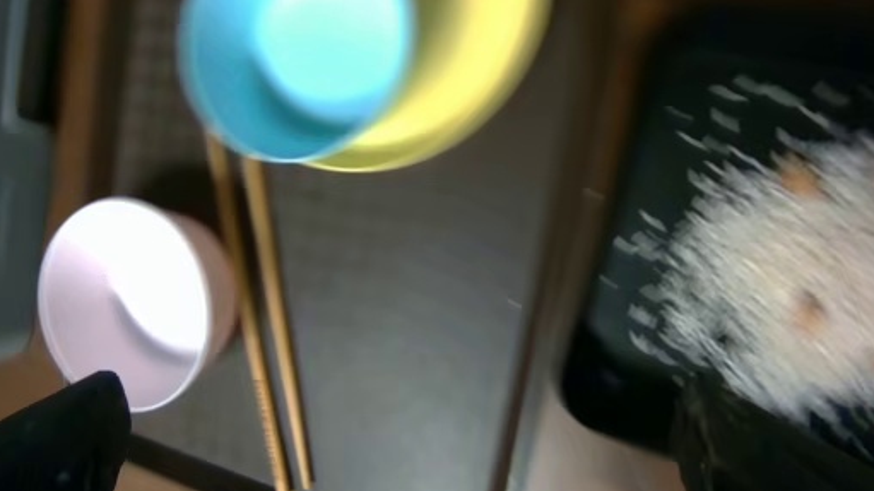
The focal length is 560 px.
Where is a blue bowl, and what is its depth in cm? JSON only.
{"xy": [298, 9], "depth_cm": 30.8}
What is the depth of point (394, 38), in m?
0.291
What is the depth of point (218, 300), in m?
0.310
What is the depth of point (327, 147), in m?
0.266
